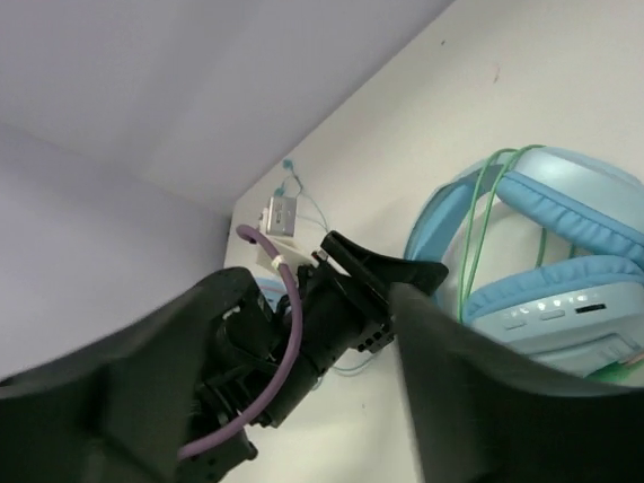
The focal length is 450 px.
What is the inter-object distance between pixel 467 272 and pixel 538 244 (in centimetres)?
6.9

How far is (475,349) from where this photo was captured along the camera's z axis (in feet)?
0.297

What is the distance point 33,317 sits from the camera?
74.2 centimetres

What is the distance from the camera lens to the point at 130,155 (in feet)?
2.956

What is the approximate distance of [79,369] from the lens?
3.14 inches

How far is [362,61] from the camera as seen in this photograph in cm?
70.5

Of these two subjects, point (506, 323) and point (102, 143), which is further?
point (102, 143)

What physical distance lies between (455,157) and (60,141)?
30.61 inches

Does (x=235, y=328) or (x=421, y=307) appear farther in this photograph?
(x=235, y=328)

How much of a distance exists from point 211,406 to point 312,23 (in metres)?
0.564

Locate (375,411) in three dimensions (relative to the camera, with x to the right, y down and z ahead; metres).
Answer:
(0.053, 0.170, 0.448)

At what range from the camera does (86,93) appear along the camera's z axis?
0.772m

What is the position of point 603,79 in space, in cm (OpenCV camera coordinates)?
(24.0, -13.8, 37.9)

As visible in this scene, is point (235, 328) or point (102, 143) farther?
point (102, 143)

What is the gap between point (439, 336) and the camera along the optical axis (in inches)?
3.87

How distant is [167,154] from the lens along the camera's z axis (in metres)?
0.894

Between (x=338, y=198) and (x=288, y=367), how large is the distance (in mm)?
385

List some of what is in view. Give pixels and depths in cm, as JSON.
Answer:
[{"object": "earcup", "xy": [566, 209], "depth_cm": 27.2}]
